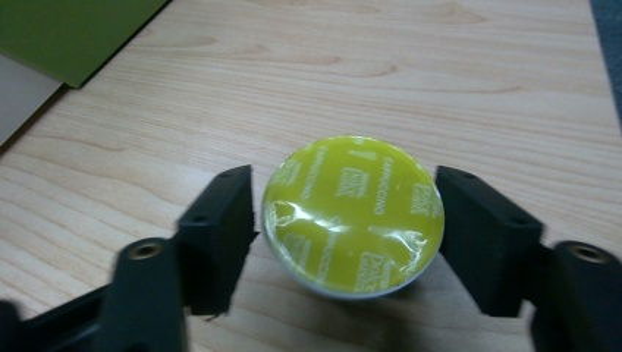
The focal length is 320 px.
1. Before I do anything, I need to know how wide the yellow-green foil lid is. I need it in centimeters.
4.4
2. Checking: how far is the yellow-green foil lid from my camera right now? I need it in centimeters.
7.5
